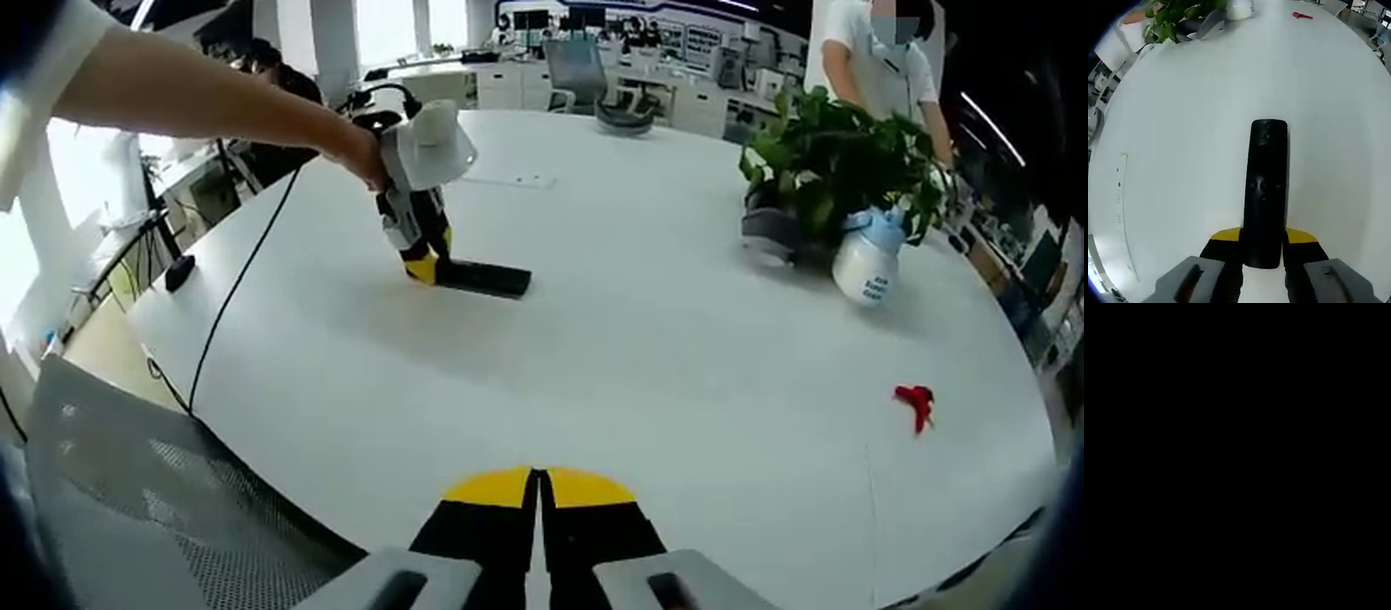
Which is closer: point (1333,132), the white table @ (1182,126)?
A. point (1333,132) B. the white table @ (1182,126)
A.
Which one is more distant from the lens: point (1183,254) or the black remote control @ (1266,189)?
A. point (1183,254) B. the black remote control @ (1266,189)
A.
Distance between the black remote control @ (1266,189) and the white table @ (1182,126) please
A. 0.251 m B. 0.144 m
B.
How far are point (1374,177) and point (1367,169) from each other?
0.018 m
